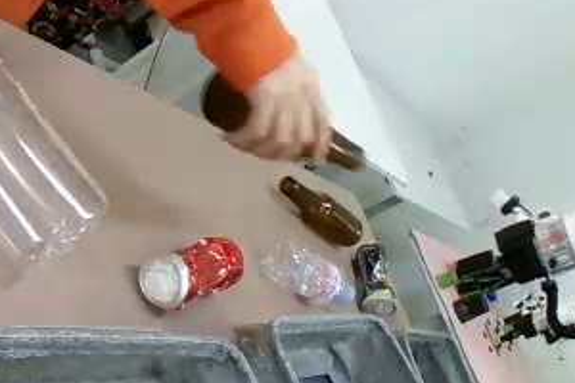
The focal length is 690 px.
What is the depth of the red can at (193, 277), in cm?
62.4
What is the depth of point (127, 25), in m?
2.392
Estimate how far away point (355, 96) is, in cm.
182.1
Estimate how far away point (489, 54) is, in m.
2.945
